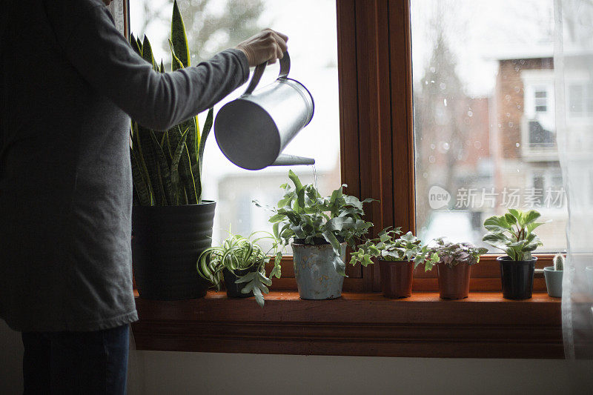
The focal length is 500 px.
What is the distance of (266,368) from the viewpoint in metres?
1.42

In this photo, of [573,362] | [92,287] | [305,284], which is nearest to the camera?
[92,287]

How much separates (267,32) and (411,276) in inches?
29.3

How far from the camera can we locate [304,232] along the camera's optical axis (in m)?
1.32

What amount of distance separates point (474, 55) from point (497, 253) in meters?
0.56

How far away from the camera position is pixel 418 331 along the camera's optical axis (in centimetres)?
131

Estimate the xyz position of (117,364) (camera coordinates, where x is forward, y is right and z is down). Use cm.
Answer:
(84, -30, 28)

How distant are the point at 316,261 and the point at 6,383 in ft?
3.45

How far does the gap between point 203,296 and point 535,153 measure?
1014mm

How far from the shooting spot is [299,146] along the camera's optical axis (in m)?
1.50

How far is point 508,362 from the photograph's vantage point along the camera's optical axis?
1.31m

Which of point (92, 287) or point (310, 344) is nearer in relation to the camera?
point (92, 287)

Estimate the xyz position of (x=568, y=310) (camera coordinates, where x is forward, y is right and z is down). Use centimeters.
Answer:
(113, 61, 25)

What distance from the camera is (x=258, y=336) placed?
140 cm

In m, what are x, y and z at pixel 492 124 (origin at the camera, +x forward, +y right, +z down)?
(1.41, 0.55, -0.21)

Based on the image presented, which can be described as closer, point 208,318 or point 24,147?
point 24,147

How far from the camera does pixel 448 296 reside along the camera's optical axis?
1.31 m

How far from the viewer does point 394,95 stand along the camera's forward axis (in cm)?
143

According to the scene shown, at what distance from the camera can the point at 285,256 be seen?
1.52 meters

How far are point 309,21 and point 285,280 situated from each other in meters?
0.78

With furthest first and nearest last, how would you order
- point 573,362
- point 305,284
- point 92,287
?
point 305,284
point 573,362
point 92,287

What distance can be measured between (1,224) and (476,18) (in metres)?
1.27

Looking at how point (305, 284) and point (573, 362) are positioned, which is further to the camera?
point (305, 284)
